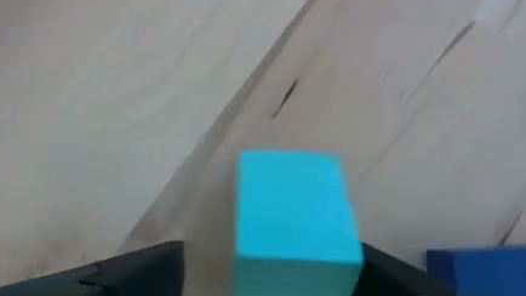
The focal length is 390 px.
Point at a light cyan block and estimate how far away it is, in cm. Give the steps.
Location: (299, 254)
Endpoints: (235, 249), (361, 255)
Apparent size = √((361 − 235)² + (255 − 249)²) = 126 px
True size ≈ 2.9 cm
Distance from the camera = focal length × true size ÷ apparent size = 390 × 2.9 ÷ 126 = 9.0 cm
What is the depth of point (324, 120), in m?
0.119
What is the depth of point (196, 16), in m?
0.121
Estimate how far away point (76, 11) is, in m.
0.121
